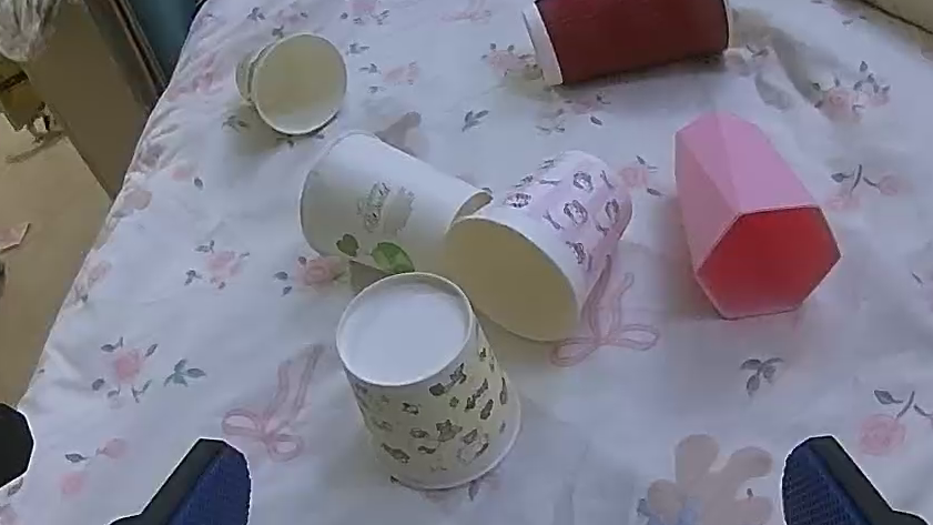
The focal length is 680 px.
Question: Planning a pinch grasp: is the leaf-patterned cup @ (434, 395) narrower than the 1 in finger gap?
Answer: No.

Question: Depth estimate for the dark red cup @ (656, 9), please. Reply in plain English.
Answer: The depth of the dark red cup @ (656, 9) is 16.6 in.

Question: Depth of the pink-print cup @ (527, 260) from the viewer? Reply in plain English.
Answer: In camera coordinates, the pink-print cup @ (527, 260) has a depth of 11.4 in.

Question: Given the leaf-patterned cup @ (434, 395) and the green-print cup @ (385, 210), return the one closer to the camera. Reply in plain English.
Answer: Of the leaf-patterned cup @ (434, 395) and the green-print cup @ (385, 210), the lower depth value goes to the leaf-patterned cup.

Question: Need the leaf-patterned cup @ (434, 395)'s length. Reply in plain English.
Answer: Taking its longest dimension, the leaf-patterned cup @ (434, 395) measures about 3.6 in.

